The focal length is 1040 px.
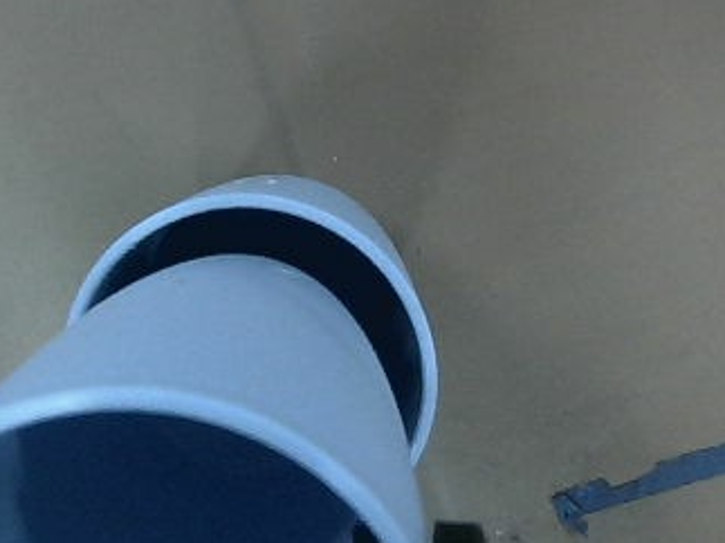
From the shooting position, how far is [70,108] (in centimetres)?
30.7

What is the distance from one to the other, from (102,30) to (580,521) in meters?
0.212

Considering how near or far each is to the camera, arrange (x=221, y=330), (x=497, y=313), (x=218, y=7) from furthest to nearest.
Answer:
(x=497, y=313)
(x=218, y=7)
(x=221, y=330)

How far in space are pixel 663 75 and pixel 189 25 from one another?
0.460ft

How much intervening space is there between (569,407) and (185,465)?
0.457ft

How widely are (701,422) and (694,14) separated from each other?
12.5 cm

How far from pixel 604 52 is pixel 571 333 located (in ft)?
0.281

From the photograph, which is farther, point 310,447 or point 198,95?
point 198,95

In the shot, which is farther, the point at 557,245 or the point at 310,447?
the point at 557,245

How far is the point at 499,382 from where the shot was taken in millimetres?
325

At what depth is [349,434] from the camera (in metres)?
0.147

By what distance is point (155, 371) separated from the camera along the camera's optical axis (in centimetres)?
13.9

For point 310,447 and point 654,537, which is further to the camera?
point 654,537

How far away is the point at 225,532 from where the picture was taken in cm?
22.0

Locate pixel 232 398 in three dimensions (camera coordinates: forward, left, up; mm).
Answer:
(135, 17, -16)

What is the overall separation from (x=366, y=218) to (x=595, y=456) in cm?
10.6

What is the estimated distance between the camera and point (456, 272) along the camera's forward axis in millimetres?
317

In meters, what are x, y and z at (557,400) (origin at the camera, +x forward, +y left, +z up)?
(0.326, -0.061, -0.040)

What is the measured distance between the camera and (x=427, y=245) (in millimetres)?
316

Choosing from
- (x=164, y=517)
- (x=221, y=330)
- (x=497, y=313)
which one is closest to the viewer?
(x=221, y=330)

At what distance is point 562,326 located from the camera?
32.1cm

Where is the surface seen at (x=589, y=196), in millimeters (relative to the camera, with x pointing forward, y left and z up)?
(311, -68, 23)

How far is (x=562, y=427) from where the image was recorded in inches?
12.92
